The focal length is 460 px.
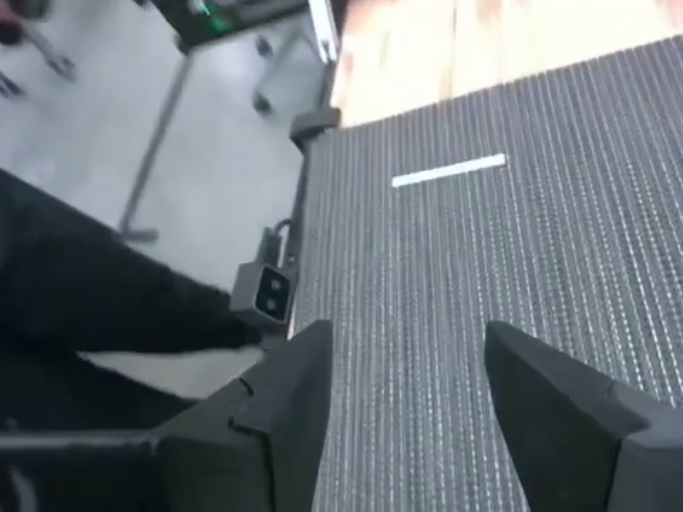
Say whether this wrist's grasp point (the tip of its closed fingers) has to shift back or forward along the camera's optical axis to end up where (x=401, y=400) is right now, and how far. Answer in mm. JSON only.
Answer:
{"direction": "forward", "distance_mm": 229}

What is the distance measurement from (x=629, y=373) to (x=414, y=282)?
0.538 feet

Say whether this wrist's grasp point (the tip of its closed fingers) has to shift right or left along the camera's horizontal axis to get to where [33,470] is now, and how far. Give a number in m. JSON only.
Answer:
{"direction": "left", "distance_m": 0.040}

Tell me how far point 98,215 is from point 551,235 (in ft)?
7.25

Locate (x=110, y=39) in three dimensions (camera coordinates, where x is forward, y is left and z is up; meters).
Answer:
(2.972, 1.455, 1.370)

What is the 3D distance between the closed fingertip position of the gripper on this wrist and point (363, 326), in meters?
0.27

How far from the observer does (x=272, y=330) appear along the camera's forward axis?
40.4cm

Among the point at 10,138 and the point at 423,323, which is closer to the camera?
the point at 423,323

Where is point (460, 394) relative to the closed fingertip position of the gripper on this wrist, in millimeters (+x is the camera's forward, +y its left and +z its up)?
(213, -68, -79)

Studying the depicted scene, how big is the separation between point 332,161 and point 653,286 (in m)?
0.31

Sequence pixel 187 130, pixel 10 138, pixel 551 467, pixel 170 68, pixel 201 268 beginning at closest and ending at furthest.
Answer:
1. pixel 551 467
2. pixel 201 268
3. pixel 187 130
4. pixel 170 68
5. pixel 10 138

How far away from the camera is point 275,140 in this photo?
184.9cm

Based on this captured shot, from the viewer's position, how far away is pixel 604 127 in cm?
36.1

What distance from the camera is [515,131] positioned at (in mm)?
396

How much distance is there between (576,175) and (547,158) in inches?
1.15

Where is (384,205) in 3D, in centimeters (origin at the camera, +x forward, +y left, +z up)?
(42.3, -4.0, 4.6)

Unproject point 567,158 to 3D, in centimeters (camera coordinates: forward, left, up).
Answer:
(36.4, -18.3, 7.9)

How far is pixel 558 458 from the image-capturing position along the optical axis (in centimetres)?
7.1

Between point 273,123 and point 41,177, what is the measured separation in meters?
1.49

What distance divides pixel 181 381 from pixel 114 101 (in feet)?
5.84

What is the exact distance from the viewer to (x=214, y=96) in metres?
2.17

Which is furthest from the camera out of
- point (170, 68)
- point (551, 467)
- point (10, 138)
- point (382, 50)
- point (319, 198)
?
point (10, 138)

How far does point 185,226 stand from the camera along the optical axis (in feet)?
6.08

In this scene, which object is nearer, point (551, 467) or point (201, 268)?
point (551, 467)

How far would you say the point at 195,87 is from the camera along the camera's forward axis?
2.28 metres

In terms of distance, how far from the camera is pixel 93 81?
280.3cm
